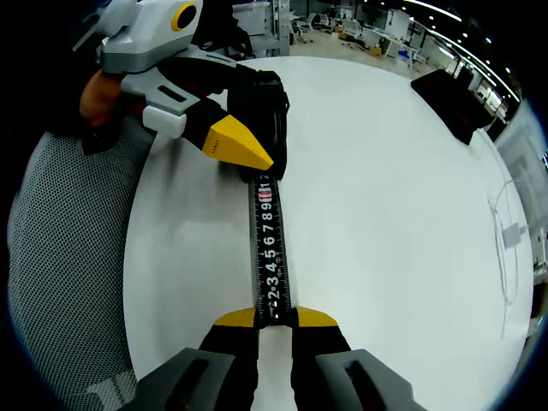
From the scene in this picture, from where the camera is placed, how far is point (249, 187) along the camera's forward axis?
0.165 metres

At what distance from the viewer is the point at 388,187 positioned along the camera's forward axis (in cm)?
16.5

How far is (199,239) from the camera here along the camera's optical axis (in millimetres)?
150

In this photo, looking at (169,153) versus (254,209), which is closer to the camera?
(254,209)

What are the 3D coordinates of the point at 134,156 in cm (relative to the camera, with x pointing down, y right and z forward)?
(-8.7, -19.8, 18.8)

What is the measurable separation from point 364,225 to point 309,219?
2.03 inches

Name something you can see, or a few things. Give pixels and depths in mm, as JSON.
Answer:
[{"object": "blade", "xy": [267, 244], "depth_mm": 120}]

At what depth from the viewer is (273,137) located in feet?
0.439

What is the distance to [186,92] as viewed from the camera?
0.100 m

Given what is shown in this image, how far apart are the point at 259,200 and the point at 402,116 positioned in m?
0.291

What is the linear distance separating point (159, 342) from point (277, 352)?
10.9cm

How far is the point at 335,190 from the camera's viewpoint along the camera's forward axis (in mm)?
164

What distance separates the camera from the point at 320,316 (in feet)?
0.287

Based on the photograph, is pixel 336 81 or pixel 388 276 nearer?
pixel 388 276

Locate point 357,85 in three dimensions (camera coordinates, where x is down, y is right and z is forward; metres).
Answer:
(-0.253, 0.157, 0.251)

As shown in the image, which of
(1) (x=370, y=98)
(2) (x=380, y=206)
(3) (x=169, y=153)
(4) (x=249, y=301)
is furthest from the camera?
(1) (x=370, y=98)

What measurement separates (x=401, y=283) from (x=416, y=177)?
5.20 inches

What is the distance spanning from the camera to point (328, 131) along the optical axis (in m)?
0.195
